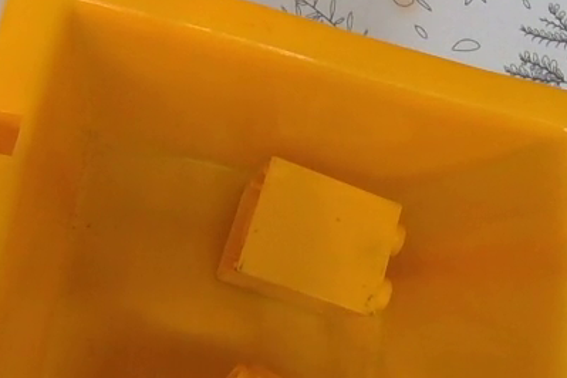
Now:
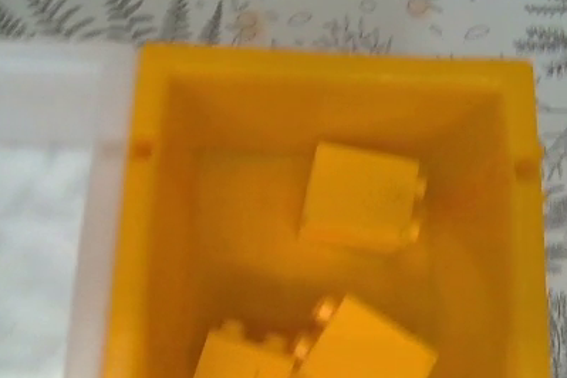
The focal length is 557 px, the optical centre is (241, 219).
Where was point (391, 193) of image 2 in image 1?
[362, 244]
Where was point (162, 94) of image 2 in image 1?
[49, 37]
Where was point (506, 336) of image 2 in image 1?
out of view
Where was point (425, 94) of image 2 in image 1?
[459, 120]
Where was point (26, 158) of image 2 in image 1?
out of view
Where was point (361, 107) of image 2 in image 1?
[357, 120]
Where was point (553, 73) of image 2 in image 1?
hidden
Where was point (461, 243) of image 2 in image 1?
[449, 330]
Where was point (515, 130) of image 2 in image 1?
out of view
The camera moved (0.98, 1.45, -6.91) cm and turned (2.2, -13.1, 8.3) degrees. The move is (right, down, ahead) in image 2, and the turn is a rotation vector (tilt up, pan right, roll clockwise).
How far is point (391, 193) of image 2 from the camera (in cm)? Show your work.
Match in image 1: (362, 244)
Lens distortion: small
With the camera's turn undone = (362, 244) rotated by (-2.2, 13.1, -8.3) degrees = (509, 239)
Parallax in x = 509 - 391 = 118 px
Pixels from centre = 509 - 241 = 268 px
Depth = (focal length · move right - pixels from centre · move ahead) / parallax = (557 · 0.98 - 268 · (-6.91)) / 118 = (545.86 - (-1851.88)) / 118 = 2397.74 / 118 = 20.3 cm
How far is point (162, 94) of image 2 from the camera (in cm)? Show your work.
Match in image 1: (49, 37)
Lens distortion: small
With the camera's turn undone = (49, 37) rotated by (-2.2, 13.1, -8.3) degrees = (163, 88)
Parallax in y = 88 - 94 = -6 px, too small to triangulate
Depth by eye ≈ 16.7 cm
